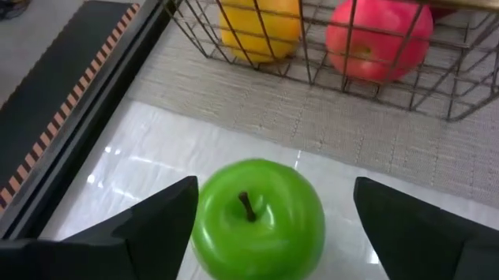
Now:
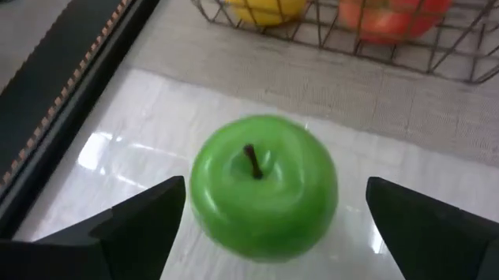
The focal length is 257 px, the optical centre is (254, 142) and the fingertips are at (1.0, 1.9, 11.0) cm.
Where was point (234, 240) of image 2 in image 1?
[230, 277]
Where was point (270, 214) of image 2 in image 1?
[262, 254]
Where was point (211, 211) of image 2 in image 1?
[209, 251]
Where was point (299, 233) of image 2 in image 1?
[289, 273]
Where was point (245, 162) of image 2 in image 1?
[239, 207]
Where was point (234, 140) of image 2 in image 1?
[230, 183]
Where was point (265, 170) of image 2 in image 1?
[258, 212]
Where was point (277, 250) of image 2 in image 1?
out of view
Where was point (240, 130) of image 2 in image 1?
[236, 175]
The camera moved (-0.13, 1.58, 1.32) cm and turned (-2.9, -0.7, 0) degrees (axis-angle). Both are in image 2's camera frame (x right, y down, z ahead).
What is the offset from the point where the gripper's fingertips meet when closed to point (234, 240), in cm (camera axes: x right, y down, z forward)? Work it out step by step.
In image 1: (230, 277)
Lens distortion: small
Without the rotation = (230, 277) rotated by (2.9, 0.7, 0) degrees = (234, 261)
Shift in y = 261 - 240 = 21 px
Pixels from centre = 261 - 142 = 119 px
Depth = (focal length · move down - pixels from centre · move ahead) / shift = (257 · 1.58 - 119 · 1.32) / 21 = (406.06 - 157.08) / 21 = 248.98 / 21 = 11.9 cm
Right of the camera = (x - centre x) · depth / focal length = (234 - 254) · 11.9 / 257 = -0.9 cm
Down from the camera = (y - centre y) · depth / focal length = (240 - 142) · 11.9 / 257 = 4.5 cm
Offset = (right, down, depth) - fingertips = (-0.9, 4.5, 11.9) - (1.0, 1.9, 11.0) = (-1.9, 2.6, 0.9) cm
If I closed now, would that point be between the fingertips? no
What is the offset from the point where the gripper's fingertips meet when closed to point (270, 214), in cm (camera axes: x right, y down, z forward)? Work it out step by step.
In image 1: (262, 254)
Lens distortion: small
Without the rotation = (262, 254) rotated by (2.9, 0.7, 0) degrees = (265, 239)
Shift in y = 239 - 214 = 25 px
Pixels from centre = 239 - 142 = 97 px
Depth = (focal length · move down - pixels from centre · move ahead) / shift = (257 · 1.58 - 97 · 1.32) / 25 = (406.06 - 128.04) / 25 = 278.02 / 25 = 11.1 cm
Right of the camera = (x - centre x) · depth / focal length = (270 - 254) · 11.1 / 257 = 0.7 cm
Down from the camera = (y - centre y) · depth / focal length = (214 - 142) · 11.1 / 257 = 3.1 cm
Offset = (right, down, depth) - fingertips = (0.7, 3.1, 11.1) - (1.0, 1.9, 11.0) = (-0.3, 1.2, 0.1) cm
If I closed now, would that point be between the fingertips? maybe
